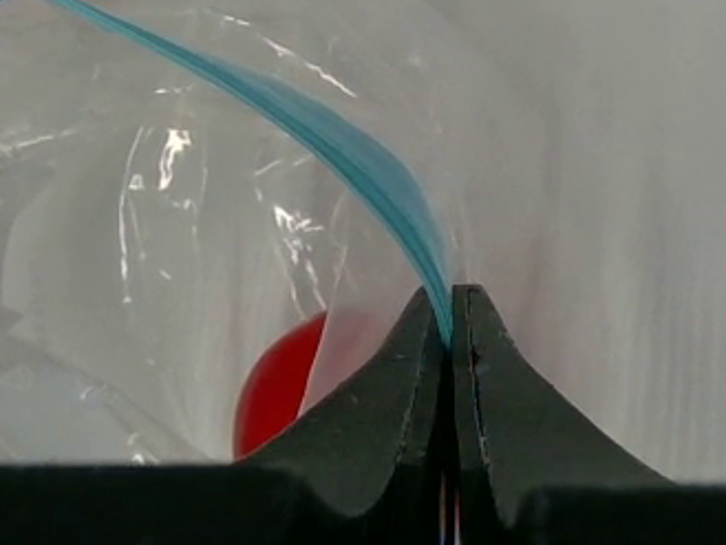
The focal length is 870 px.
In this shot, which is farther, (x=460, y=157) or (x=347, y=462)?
(x=460, y=157)

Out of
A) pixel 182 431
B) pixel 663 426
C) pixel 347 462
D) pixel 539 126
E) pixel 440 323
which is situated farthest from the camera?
pixel 182 431

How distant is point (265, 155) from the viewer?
1.076ft

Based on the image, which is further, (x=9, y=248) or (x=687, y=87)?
(x=9, y=248)

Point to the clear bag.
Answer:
(98, 223)

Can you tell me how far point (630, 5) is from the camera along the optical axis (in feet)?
0.968

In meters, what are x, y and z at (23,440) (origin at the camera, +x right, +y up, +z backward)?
(-0.135, -0.066, -0.373)

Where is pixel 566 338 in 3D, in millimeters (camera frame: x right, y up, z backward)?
(71, -23, -298)

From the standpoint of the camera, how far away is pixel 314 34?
0.332 meters

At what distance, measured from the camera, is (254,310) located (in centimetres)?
32.9

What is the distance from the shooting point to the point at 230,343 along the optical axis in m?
0.333

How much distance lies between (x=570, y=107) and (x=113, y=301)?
0.193 meters

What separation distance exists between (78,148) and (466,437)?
1.016 feet

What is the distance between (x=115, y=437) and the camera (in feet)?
1.164

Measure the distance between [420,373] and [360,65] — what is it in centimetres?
24.0

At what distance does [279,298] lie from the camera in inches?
12.77

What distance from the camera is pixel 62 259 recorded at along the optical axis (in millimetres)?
368

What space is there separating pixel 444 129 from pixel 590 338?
92 millimetres
